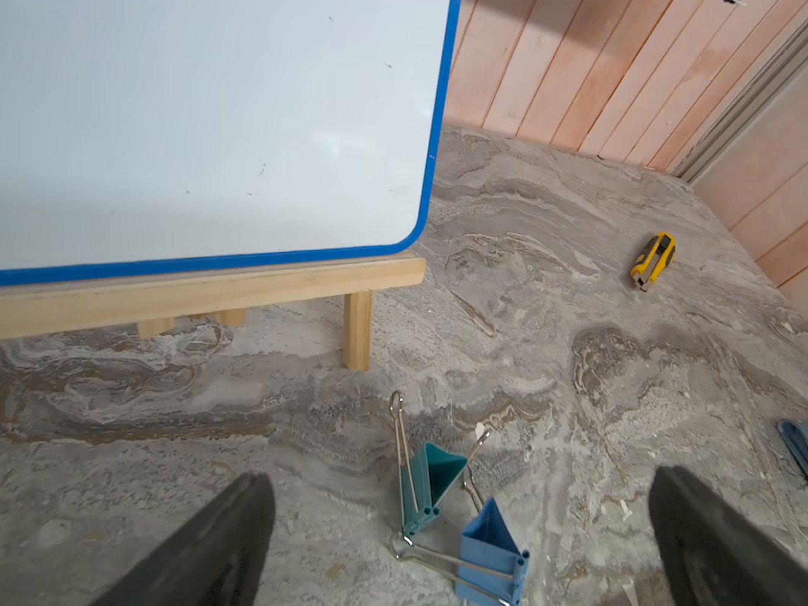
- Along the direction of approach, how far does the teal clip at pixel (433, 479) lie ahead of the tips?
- Approx. 75 mm
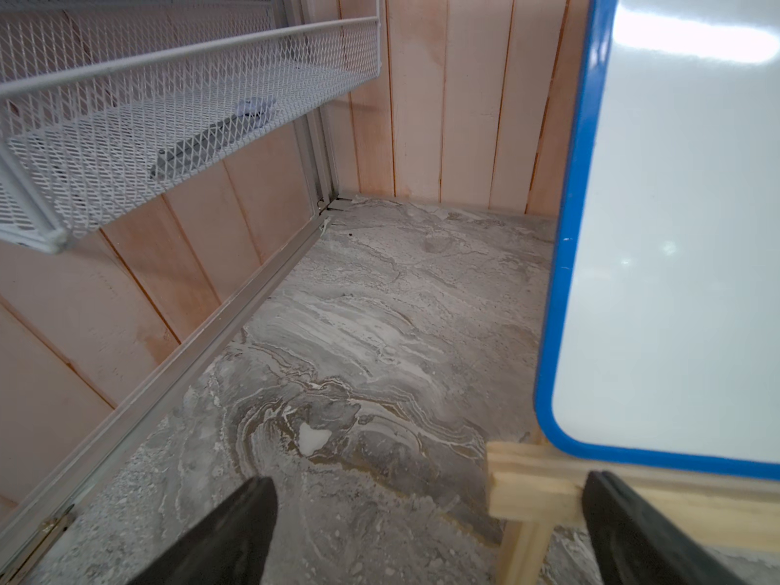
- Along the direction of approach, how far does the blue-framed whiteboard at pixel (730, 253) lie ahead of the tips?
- Approx. 22 mm
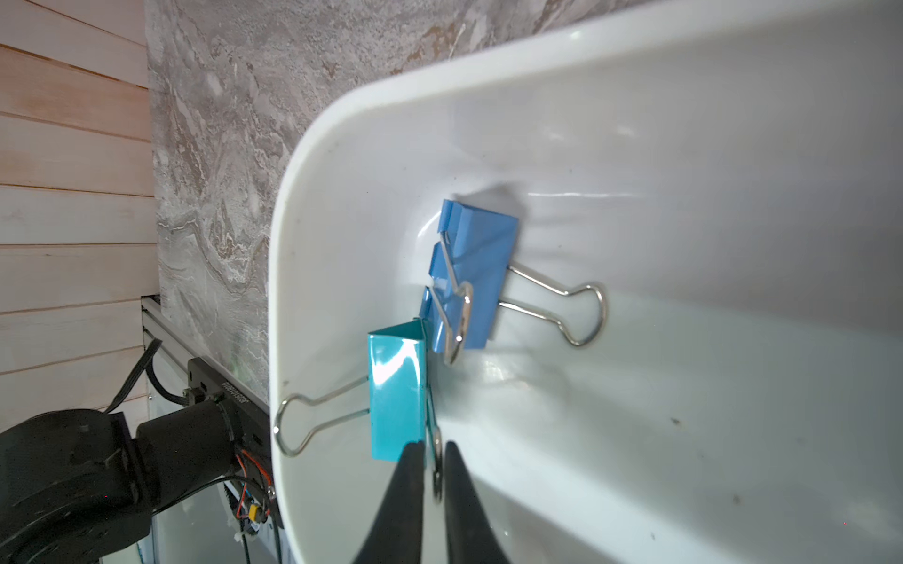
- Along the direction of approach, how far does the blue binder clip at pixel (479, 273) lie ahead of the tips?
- Approx. 37 mm
